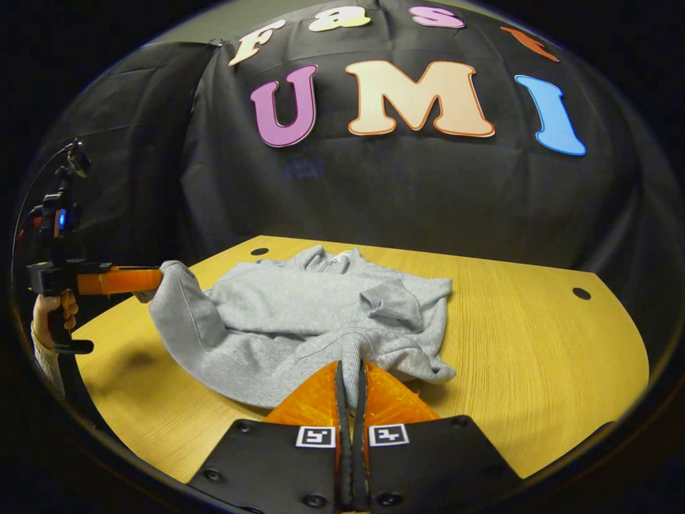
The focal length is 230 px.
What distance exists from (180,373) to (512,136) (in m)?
0.838

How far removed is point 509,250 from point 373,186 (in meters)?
0.412

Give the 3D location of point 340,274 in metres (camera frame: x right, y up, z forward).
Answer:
(-0.004, -0.038, 0.442)

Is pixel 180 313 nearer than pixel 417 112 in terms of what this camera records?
Yes

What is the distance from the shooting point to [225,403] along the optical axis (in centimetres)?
19.1

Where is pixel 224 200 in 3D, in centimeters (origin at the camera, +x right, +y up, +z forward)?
(-47.1, 25.4, 80.3)

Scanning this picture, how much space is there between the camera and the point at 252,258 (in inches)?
24.44

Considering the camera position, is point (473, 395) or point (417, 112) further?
point (417, 112)

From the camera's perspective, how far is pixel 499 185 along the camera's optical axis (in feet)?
1.412

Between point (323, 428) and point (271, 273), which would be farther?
point (271, 273)

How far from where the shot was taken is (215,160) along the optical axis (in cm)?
72.2

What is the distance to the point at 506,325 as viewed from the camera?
0.290m

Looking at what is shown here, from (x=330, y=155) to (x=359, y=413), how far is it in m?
0.629

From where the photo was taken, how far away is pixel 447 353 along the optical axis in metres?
0.260

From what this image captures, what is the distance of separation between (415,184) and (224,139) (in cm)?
70.3

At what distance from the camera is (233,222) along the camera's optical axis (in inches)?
32.78

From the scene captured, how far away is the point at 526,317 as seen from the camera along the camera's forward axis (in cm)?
29.6

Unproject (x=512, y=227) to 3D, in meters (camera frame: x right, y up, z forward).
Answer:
(0.429, 0.089, 0.459)

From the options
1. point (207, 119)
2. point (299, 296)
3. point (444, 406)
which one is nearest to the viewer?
point (444, 406)

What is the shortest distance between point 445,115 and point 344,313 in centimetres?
54.5

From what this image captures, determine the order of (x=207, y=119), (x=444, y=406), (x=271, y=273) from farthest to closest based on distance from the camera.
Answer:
(x=207, y=119) > (x=271, y=273) > (x=444, y=406)

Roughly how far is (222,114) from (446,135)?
0.780m

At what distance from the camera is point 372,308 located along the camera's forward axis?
0.313 meters
